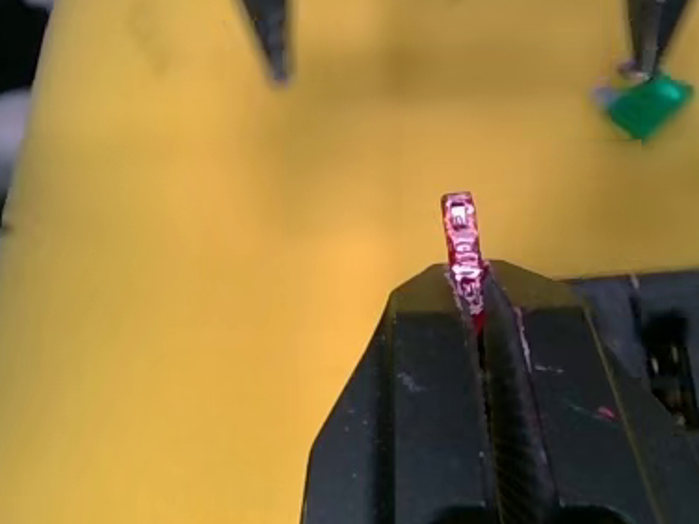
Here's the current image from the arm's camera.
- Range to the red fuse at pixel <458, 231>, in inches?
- approx. 4.1 in
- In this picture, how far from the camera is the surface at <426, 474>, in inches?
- approx. 2.4 in
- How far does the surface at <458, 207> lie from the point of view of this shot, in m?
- approx. 0.108 m
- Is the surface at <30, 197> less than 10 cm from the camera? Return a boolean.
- false
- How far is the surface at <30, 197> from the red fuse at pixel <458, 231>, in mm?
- approx. 129 mm
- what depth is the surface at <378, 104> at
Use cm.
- approx. 18.3 cm
